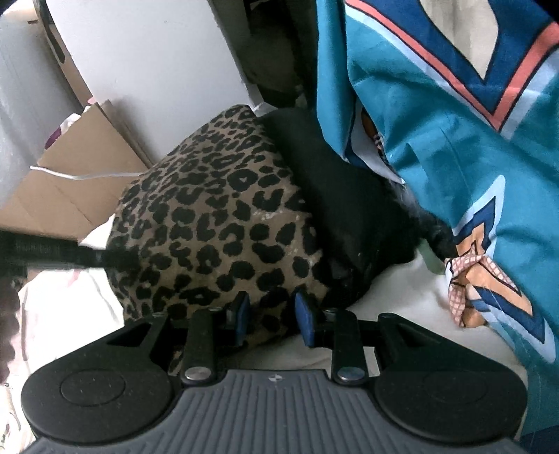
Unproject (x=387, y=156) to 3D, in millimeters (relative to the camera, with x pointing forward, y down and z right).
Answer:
(216, -73, 102)

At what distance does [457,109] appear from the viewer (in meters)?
0.126

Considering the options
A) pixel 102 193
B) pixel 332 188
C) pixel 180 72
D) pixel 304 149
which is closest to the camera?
pixel 332 188

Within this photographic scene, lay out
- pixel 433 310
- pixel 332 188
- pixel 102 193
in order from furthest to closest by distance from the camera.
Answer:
pixel 102 193 → pixel 332 188 → pixel 433 310

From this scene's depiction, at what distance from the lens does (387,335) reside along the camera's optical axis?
0.234 feet

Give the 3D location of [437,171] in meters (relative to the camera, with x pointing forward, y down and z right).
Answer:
(0.172, -0.051, 0.127)

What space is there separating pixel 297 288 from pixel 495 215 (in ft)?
0.531

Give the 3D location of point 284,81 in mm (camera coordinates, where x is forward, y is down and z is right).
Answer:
(546, -370, 17)

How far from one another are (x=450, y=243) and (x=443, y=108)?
0.115 m

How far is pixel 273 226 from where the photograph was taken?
19.6 centimetres

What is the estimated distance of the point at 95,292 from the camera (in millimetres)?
300

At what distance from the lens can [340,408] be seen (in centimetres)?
4.3

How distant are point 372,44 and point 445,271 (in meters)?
0.176

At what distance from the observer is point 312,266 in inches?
6.80

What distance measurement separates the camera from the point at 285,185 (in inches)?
8.76

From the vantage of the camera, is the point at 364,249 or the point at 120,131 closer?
the point at 364,249

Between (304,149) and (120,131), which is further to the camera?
(120,131)

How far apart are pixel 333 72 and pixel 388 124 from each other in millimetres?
65

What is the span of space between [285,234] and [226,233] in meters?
0.048

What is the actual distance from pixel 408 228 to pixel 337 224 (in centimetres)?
6.8

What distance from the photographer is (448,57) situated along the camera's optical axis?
0.279ft

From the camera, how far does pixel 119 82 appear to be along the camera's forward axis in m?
0.305
